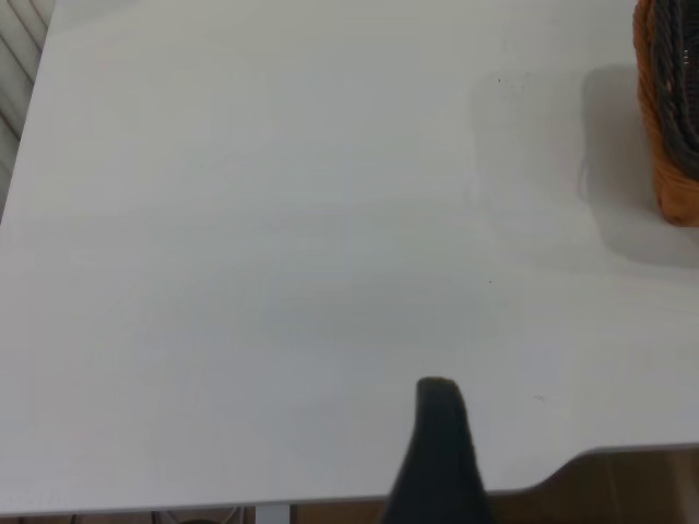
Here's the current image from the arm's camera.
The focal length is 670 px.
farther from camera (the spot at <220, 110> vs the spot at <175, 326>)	spot at <220, 110>
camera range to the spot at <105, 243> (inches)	21.7
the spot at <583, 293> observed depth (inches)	20.3
